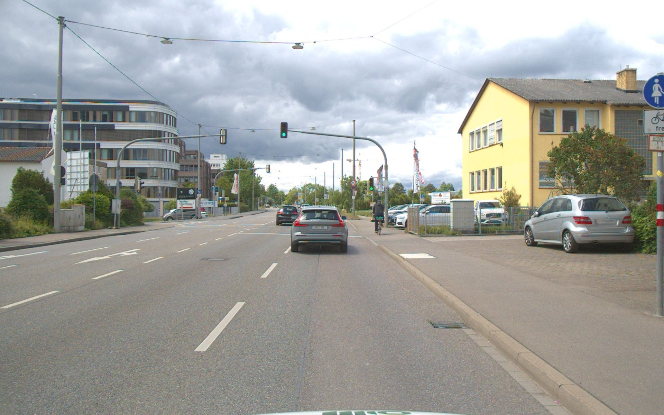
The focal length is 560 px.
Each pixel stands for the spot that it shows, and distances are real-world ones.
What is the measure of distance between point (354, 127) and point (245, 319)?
56341mm

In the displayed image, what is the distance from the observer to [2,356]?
5678 millimetres

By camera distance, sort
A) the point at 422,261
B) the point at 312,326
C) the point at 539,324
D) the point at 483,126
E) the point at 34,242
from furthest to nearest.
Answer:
the point at 483,126
the point at 34,242
the point at 422,261
the point at 312,326
the point at 539,324

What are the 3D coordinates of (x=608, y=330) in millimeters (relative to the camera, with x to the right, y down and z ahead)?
(3147, 1394, 6482)

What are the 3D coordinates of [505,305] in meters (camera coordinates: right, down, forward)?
(2.47, 1.42, 8.24)

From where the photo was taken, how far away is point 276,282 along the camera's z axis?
11.6 meters

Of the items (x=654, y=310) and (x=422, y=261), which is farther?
(x=422, y=261)

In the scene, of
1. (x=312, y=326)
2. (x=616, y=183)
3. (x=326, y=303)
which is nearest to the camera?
(x=312, y=326)

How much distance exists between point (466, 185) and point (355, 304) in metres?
42.1

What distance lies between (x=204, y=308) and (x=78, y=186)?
1540 inches

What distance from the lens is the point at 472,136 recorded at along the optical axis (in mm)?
48255

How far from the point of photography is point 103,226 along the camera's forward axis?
1337 inches

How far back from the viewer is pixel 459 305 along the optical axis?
8.36 meters

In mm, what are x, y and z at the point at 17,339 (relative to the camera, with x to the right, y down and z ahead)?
(-3655, 1470, 6373)

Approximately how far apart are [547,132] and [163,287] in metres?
33.9

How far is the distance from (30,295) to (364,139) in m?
28.4

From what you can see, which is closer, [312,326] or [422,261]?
[312,326]

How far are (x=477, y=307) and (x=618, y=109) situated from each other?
32.9 m

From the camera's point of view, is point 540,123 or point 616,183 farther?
point 540,123

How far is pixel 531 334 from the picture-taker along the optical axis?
641 cm

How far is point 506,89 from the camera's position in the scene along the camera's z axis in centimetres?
3953

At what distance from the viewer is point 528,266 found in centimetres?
1322

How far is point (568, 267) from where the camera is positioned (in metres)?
12.6
